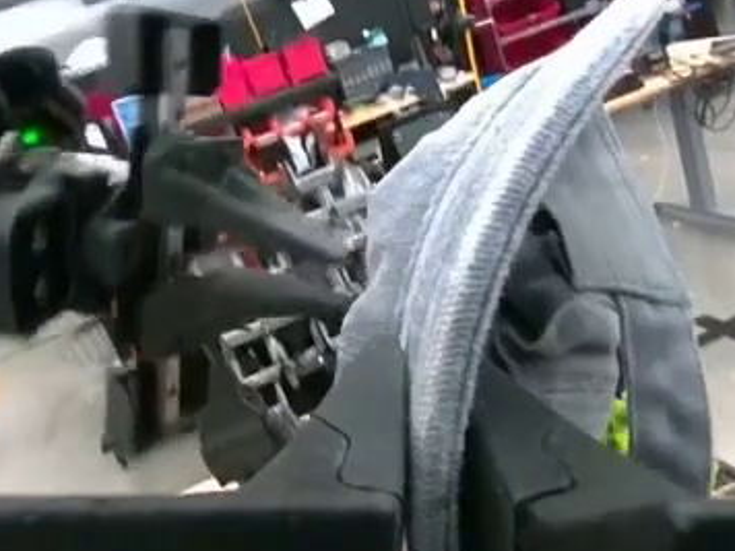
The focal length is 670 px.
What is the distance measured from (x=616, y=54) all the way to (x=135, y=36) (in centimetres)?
21.2

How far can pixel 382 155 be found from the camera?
255.5 cm

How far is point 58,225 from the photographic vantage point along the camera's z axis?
0.251 meters

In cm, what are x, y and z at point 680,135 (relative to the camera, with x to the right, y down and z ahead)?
(140.2, -63.2, 297.3)

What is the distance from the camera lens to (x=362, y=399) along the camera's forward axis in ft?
0.260

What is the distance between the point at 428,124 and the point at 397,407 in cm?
247.1

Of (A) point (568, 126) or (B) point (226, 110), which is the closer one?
(A) point (568, 126)

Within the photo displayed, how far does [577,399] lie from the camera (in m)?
0.108

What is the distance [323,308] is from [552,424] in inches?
7.49

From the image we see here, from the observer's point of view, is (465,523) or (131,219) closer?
(465,523)

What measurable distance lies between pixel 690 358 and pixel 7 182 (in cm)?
23.9

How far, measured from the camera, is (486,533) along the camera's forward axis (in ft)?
0.230

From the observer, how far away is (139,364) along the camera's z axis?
0.934ft

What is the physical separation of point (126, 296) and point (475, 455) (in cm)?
22.9

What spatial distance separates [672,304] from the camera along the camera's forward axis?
0.113 metres

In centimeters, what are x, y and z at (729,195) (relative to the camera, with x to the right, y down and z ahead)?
(180.9, -40.4, 332.7)

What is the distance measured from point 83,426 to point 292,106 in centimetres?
197.2

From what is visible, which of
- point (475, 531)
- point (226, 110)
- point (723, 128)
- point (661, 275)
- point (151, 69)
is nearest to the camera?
point (475, 531)

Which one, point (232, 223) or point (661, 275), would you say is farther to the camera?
point (232, 223)

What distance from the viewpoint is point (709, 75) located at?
2.606 meters

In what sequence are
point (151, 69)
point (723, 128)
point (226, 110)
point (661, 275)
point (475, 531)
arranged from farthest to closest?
point (723, 128) → point (226, 110) → point (151, 69) → point (661, 275) → point (475, 531)

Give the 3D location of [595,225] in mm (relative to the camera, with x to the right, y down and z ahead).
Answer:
(37, -8, 109)

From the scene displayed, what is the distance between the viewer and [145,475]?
2.599 metres
